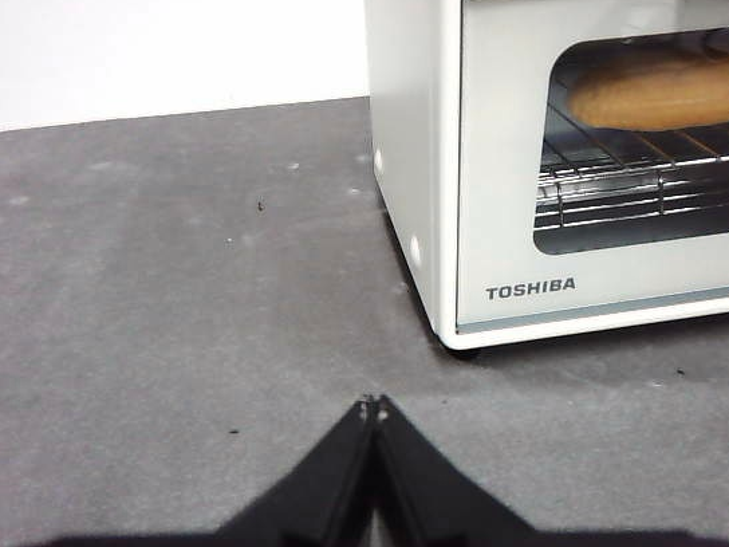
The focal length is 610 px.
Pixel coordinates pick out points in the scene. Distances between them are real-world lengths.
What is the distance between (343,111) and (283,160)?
0.453ft

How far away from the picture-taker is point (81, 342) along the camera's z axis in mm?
338

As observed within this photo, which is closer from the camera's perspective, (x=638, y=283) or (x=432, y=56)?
(x=432, y=56)

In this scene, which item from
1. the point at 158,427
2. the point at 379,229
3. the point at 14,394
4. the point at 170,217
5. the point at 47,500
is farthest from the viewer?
the point at 170,217

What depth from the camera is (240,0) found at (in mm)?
648

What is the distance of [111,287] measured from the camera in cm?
38.5

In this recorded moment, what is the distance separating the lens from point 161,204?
48.6 centimetres

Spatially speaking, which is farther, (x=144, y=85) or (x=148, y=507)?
(x=144, y=85)

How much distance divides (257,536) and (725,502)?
232 millimetres

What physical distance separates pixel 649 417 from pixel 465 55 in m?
0.173

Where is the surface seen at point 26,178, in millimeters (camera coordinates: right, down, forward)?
(-302, -84, 553)

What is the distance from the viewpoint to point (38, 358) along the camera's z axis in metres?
0.328

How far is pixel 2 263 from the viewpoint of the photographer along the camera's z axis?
0.420 m

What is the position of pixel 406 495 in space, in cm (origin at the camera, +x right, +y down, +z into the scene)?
(0.6, 3.2, 8.6)

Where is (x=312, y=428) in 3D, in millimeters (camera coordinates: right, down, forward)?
(-23, 70, 273)

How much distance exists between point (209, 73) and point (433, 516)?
2.209 ft

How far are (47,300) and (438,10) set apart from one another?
0.964 feet

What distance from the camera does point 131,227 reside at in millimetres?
456

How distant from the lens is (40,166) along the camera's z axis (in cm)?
57.9

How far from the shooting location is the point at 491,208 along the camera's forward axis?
24.3 centimetres

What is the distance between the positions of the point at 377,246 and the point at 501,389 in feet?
0.505

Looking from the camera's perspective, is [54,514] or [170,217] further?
[170,217]

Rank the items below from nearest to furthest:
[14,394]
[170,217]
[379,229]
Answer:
[14,394]
[379,229]
[170,217]
